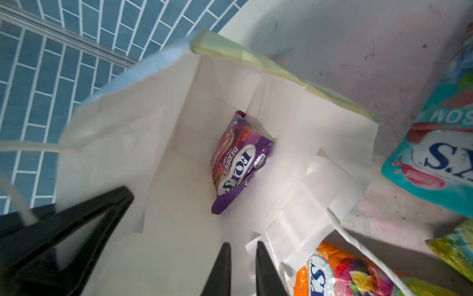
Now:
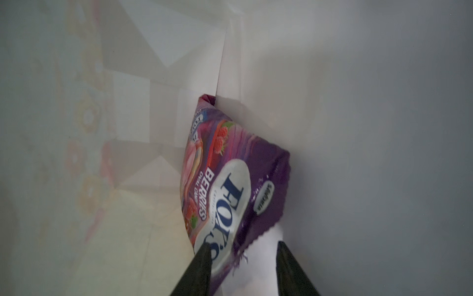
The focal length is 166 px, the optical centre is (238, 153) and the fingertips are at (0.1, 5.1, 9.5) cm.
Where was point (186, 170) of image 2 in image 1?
[220, 148]
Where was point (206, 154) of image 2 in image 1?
[236, 140]
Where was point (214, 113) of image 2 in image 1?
[244, 121]
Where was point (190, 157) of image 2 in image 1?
[225, 141]
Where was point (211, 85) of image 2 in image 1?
[243, 107]
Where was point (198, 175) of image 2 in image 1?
[229, 150]
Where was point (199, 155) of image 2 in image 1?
[231, 140]
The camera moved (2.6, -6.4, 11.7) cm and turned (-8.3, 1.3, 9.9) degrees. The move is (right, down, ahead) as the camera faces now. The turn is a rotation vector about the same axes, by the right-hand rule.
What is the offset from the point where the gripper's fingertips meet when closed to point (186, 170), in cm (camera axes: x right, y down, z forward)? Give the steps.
Match in image 1: (220, 148)
Lens distortion: small
Corrected for the turn = (220, 148) rotated by (8.3, -1.3, -9.9) degrees = (213, 127)
Shift in y = 127 - 170 = -43 px
Pixels from centre = 127 - 153 = -26 px
Depth = (focal length * move down - pixels from centre * move ahead) / shift = (166 * (-6.4) - (-26) * 11.7) / (-43) = (-1062.4 - (-304.2)) / (-43) = -758.2 / (-43) = 17.6 cm
Right of the camera ~ -5.5 cm
Down from the camera ~ 1.6 cm
Offset = (right, down, depth) - fingertips = (-5.5, 1.6, 17.6) - (0.1, 5.1, 9.5) = (-5.6, -3.5, 8.1) cm
If I closed now, would that point be between the fingertips? no
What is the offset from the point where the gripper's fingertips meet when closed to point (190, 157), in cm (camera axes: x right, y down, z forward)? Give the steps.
Match in image 1: (225, 141)
Lens distortion: small
Corrected for the turn = (225, 141) rotated by (8.3, -1.3, -9.9) degrees = (217, 119)
Shift in y = 119 - 157 = -38 px
Pixels from centre = 119 - 153 = -34 px
Depth = (focal length * move down - pixels from centre * move ahead) / shift = (166 * (-6.4) - (-34) * 11.7) / (-38) = (-1062.4 - (-397.8)) / (-38) = -664.6 / (-38) = 17.5 cm
Right of the camera = (x - centre x) * depth / focal length = (190 - 238) * 17.5 / 166 = -5.1 cm
Down from the camera = (y - centre y) * depth / focal length = (157 - 153) * 17.5 / 166 = 0.4 cm
Offset = (right, down, depth) - fingertips = (-5.1, 0.4, 17.5) - (0.1, 5.1, 9.5) = (-5.2, -4.7, 8.0) cm
If I closed now, would that point be between the fingertips? no
